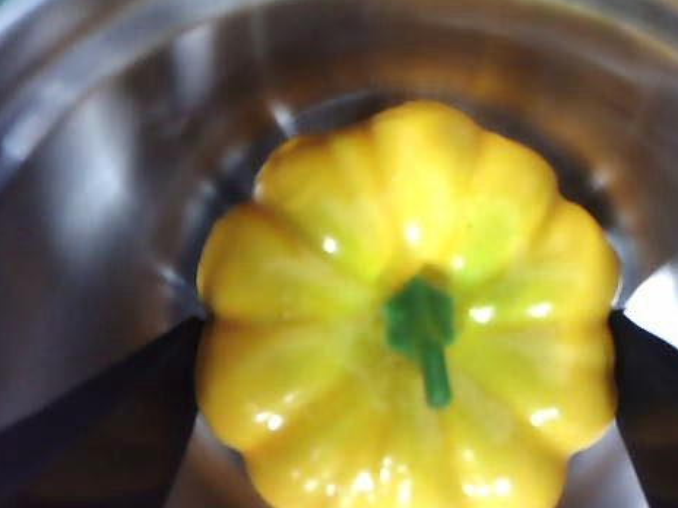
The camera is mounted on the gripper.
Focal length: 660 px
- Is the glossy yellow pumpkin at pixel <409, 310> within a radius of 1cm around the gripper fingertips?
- no
